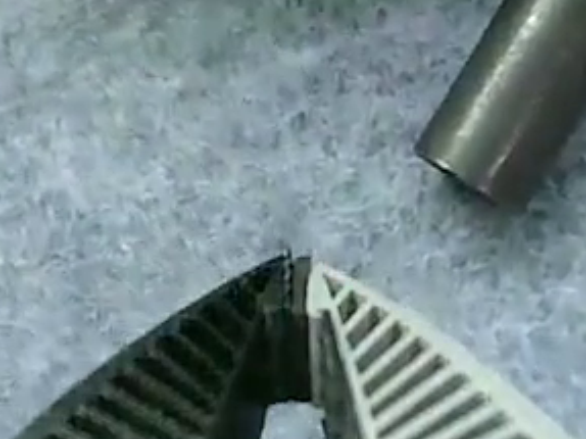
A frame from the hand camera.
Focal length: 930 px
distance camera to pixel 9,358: 14.2 cm
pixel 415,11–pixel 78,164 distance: 5.5 cm
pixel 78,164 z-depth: 14.1 cm
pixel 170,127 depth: 13.8 cm
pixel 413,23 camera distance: 13.1 cm
